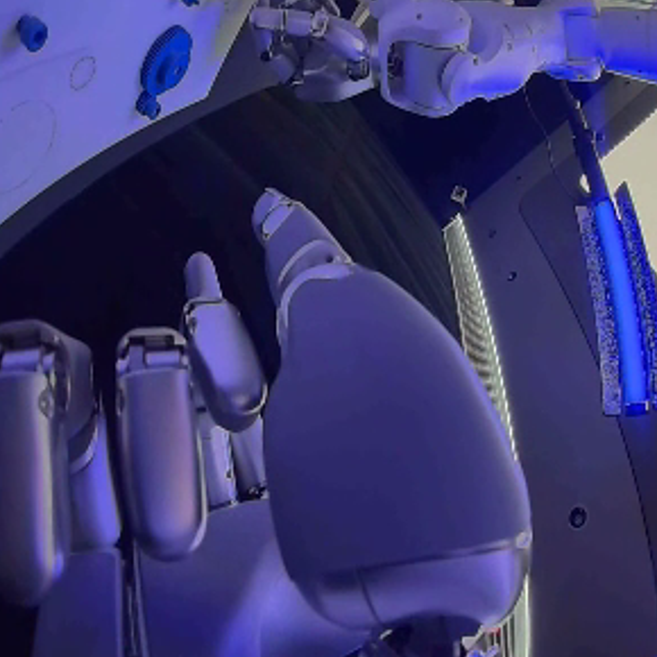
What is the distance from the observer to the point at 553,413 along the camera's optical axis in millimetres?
1561

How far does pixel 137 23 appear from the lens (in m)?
0.157

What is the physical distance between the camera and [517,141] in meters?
2.616

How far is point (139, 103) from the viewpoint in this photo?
0.754 ft

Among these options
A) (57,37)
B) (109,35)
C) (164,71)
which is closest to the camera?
(57,37)

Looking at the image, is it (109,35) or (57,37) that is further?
(109,35)

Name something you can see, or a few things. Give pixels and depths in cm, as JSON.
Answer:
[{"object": "knob", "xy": [166, 62], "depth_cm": 21.3}]

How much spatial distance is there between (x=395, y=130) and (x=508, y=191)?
1.252 m

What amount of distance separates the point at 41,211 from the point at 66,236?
4.3 centimetres

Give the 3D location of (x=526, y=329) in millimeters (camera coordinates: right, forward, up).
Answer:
(1450, 1992, -14)

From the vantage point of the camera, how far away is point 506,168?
282.6cm

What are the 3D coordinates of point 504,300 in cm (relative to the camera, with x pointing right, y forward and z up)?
(144.4, 229.6, 17.6)

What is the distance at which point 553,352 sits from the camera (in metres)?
1.733

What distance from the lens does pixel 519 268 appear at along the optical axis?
2.260 metres

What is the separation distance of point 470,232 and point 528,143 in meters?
1.005

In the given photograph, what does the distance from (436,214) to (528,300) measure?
5.079ft

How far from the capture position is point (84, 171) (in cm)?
23.7

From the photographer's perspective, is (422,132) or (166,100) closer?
(166,100)
